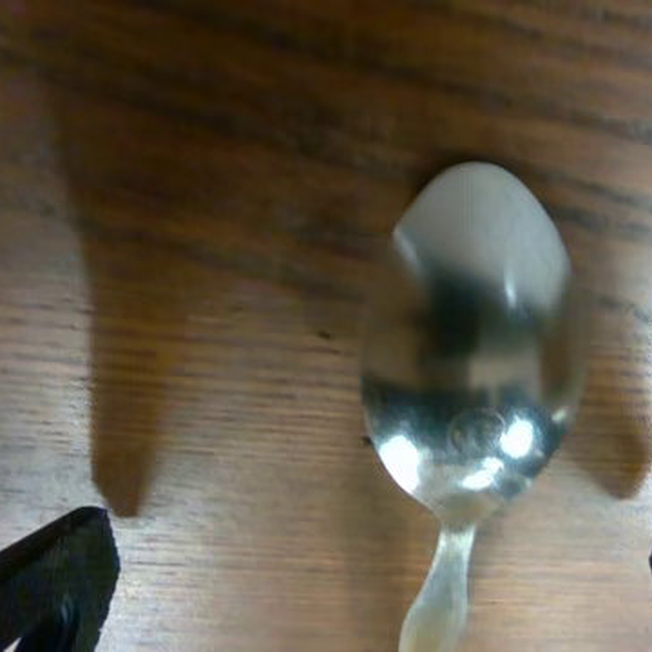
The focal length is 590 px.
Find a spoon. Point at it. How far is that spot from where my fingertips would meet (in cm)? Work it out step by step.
Where the fingertips would meet: at (383, 535), depth ≈ 9.5 cm
Spoon: at (469, 352), depth ≈ 6.7 cm
Ahead = object depth − fingertip depth = 6.7 − 9.5 = -2.8 cm
Right of the fingertips ≈ 1.0 cm
Down from the fingertips ≈ -3.1 cm
Straight-line distance = √(ahead² + right² + down²) = √((-2.8)² + 1.0² + (-3.1)²) = 4.3 cm
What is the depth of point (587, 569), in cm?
11.2
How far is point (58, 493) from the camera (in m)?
0.095
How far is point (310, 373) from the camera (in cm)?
8.3
